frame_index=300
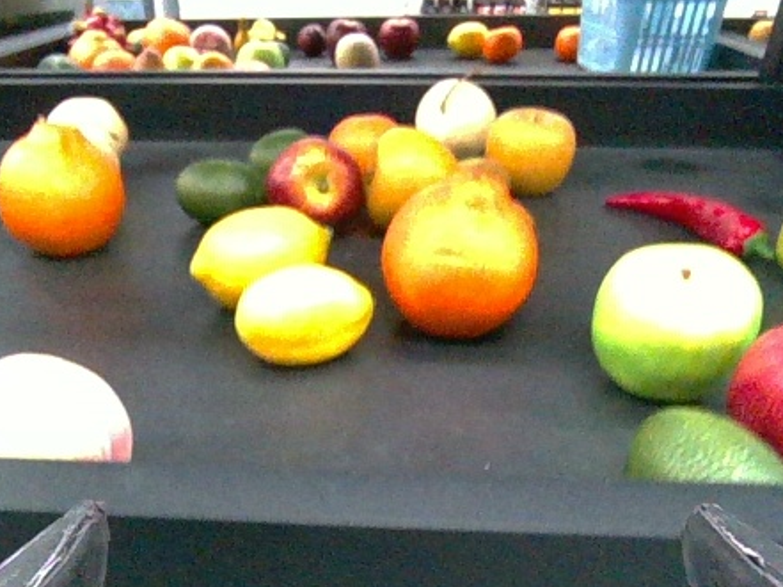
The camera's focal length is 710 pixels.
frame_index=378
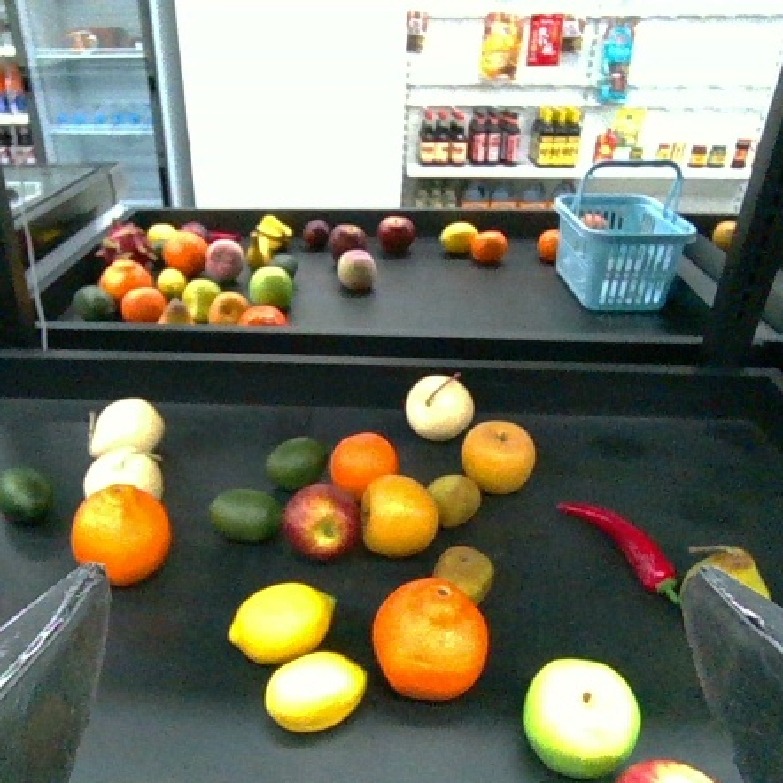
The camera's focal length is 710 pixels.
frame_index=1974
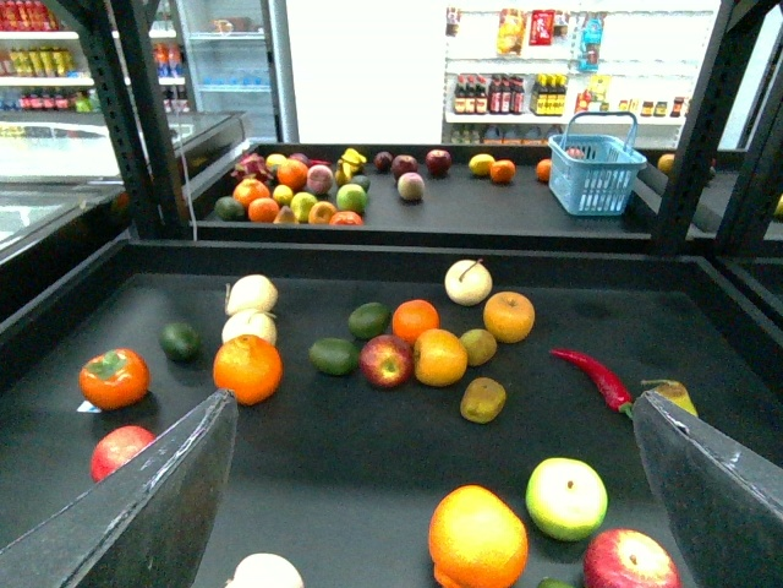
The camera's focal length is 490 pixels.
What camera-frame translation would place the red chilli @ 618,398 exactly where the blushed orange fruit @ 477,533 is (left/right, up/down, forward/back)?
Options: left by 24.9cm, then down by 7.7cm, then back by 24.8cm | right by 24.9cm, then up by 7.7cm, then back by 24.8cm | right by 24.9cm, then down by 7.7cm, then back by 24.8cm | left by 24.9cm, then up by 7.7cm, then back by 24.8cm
left by 24.9cm, then down by 7.7cm, then back by 24.8cm
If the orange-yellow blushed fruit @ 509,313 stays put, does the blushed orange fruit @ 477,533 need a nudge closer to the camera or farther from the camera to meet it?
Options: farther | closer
farther
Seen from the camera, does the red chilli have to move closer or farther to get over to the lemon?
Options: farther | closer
farther
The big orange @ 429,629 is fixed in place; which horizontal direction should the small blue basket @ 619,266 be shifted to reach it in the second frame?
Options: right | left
left
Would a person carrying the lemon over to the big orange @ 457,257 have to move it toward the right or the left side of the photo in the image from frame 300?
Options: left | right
right
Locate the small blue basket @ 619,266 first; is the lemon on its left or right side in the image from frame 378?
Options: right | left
left
